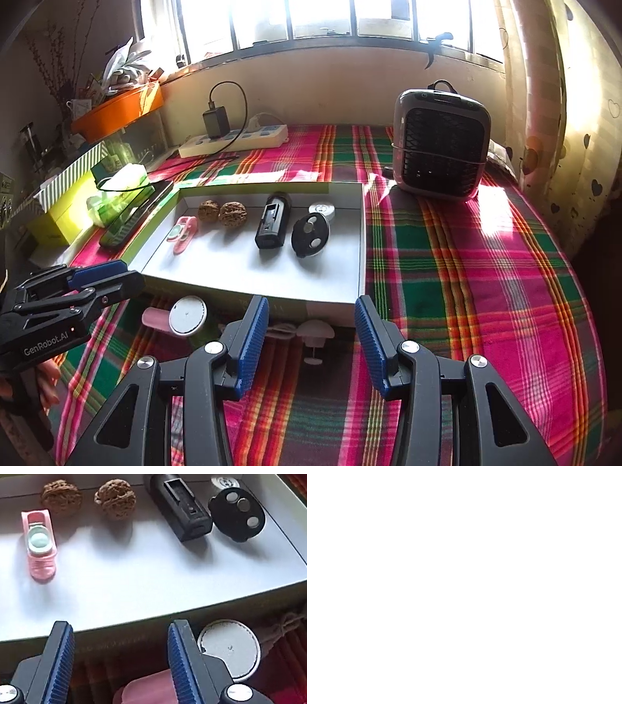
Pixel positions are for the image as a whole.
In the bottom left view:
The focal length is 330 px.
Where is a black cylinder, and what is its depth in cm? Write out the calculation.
Pixel: (178, 502)
Opposite edges: (161, 513), (192, 492)
Size in the image = √((192 - 161)² + (513 - 492)²) = 37 px
Real size ≈ 2.8 cm
Depth = focal length × real size / size in the image = 330 × 2.8 / 37 = 25.0 cm
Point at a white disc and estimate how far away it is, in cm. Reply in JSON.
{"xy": [231, 645], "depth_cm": 14.8}
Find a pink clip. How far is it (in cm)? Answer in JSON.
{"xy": [40, 546], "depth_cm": 18.6}
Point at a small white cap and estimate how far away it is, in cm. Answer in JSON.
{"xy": [225, 483], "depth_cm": 26.3}
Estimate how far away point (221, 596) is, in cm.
20.6
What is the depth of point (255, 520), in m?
0.238
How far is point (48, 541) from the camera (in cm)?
19.0
